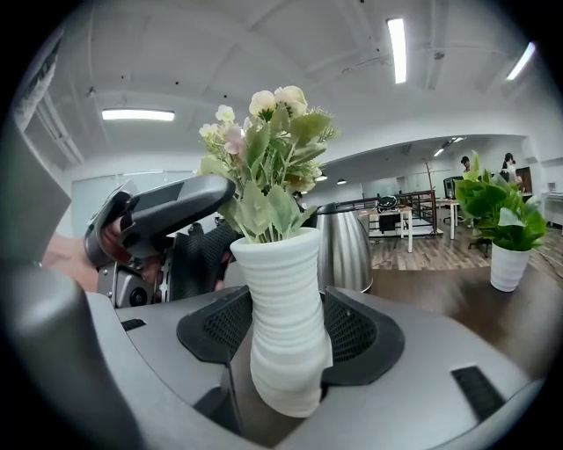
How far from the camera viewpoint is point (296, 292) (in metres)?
0.07

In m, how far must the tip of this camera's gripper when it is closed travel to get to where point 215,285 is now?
0.06

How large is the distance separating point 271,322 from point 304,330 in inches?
0.89

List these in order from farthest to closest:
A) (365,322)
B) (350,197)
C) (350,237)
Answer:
(350,197)
(350,237)
(365,322)

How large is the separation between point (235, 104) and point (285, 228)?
3.67 meters

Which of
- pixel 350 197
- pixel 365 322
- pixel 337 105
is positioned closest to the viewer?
pixel 365 322

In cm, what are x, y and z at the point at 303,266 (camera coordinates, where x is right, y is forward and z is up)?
(1.0, 7.2, -2.4)

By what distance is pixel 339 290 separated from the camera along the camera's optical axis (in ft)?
0.27

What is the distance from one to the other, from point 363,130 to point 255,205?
3.74 metres

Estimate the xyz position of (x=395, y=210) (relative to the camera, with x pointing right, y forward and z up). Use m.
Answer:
(1.644, 1.683, 0.207)

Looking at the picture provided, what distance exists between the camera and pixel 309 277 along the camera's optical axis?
7.5 cm

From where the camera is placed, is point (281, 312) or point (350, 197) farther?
point (350, 197)

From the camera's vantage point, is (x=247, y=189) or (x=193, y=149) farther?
(x=193, y=149)

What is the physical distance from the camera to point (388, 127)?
2143 mm

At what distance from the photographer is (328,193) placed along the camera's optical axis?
5.79m

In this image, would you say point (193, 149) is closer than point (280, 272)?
No

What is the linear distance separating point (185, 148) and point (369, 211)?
439.4 centimetres

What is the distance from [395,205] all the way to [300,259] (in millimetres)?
2389

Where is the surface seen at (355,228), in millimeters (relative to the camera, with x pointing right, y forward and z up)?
(143, 258, -8)

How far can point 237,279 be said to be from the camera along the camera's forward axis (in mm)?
445

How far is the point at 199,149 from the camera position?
2896 millimetres

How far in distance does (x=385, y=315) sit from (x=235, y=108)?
377.4 centimetres

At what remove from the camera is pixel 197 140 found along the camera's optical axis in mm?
2651

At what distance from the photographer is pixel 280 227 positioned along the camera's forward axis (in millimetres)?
78

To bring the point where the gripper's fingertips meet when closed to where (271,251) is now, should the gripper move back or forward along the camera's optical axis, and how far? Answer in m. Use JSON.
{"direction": "back", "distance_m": 0.042}

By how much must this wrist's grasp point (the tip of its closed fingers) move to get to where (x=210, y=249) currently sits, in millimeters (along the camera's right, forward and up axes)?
(-69, 14, 28)

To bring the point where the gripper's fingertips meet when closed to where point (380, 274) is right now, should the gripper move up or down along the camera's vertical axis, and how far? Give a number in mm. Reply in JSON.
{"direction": "down", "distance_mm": 95}
